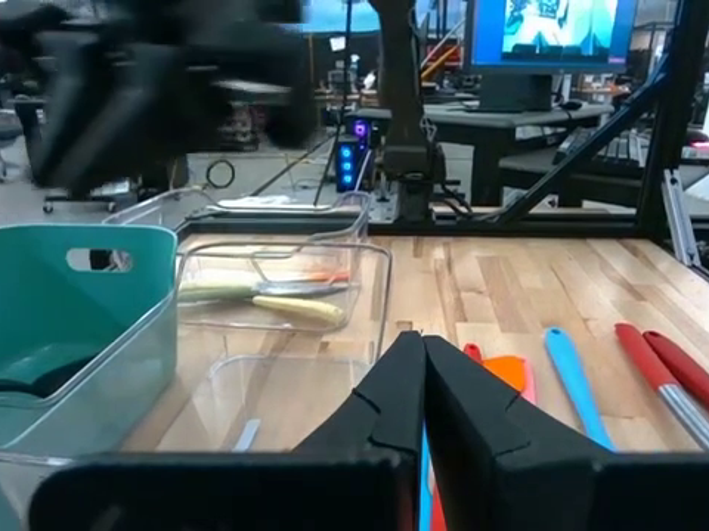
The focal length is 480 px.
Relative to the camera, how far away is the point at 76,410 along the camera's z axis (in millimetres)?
280

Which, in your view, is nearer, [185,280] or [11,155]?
[185,280]

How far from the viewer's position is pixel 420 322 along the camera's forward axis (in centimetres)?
49.5

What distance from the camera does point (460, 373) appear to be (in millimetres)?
82

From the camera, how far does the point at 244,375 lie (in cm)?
41.9

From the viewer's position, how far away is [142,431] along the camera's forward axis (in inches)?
14.02

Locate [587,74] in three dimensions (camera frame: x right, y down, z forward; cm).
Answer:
(57.0, -46.8, 114.0)

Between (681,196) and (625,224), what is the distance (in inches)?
3.27

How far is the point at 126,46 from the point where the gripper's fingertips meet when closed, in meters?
0.190

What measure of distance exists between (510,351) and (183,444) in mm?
288

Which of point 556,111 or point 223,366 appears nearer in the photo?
point 223,366

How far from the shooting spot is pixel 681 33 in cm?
61.9

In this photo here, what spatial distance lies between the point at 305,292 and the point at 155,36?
34.8 cm

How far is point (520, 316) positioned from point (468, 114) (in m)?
0.715

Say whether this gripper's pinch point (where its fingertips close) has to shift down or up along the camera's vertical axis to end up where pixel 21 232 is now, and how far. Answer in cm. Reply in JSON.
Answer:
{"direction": "up", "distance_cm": 4.8}

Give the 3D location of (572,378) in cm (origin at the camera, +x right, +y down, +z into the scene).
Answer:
(18.1, 9.4, 38.6)

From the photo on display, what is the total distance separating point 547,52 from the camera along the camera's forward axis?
1068 millimetres

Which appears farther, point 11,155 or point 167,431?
point 11,155

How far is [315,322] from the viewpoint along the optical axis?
499mm

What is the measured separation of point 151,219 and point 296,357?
0.309 metres

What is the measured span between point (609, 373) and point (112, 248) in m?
0.435

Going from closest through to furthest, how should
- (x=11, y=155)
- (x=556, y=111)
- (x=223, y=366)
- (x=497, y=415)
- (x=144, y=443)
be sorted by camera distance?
(x=497, y=415), (x=144, y=443), (x=223, y=366), (x=556, y=111), (x=11, y=155)

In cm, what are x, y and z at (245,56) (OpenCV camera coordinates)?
(-4.8, -9.3, 21.5)

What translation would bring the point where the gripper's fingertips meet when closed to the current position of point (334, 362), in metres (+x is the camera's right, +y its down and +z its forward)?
(-0.033, 0.067, 0.325)

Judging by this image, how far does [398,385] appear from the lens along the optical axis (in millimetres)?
77

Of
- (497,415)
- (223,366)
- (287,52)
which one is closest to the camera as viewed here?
(497,415)

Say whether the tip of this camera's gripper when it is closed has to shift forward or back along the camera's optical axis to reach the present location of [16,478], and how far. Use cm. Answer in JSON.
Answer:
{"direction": "forward", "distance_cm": 12.3}
